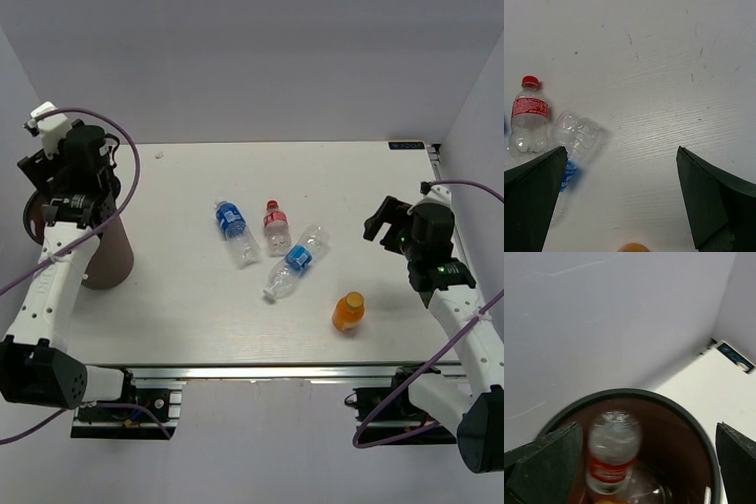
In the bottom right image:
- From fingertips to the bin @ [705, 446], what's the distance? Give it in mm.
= 124
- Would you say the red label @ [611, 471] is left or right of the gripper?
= left
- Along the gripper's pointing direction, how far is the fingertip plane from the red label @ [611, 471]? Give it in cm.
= 3.3
